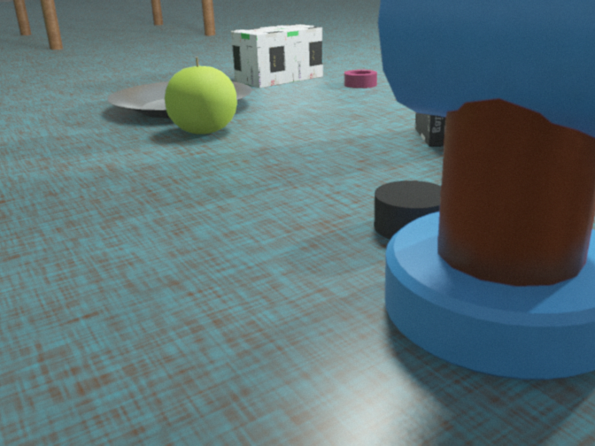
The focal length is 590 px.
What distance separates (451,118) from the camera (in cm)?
26.4

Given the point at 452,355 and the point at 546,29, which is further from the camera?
the point at 452,355

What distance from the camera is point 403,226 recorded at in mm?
383

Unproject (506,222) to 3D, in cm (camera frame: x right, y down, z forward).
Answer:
(9.2, 0.0, 25.4)

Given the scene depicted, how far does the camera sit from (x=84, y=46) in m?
1.388

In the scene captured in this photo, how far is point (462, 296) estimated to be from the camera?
258 mm

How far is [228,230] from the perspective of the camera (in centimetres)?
41.6

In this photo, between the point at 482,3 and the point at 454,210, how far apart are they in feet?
0.306

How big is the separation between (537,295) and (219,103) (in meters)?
0.435

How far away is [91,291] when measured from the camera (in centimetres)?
34.5

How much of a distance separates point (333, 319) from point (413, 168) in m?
0.253

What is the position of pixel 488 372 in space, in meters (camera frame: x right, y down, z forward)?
(0.085, 0.067, 0.257)

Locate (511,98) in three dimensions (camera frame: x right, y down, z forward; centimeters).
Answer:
(8.6, -5.0, 23.2)

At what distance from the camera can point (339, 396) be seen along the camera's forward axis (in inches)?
9.98

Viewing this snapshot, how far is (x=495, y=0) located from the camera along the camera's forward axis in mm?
215

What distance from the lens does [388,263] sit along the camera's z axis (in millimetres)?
297

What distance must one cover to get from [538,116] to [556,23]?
0.040 m

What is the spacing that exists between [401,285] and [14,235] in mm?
287

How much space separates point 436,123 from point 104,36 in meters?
1.249
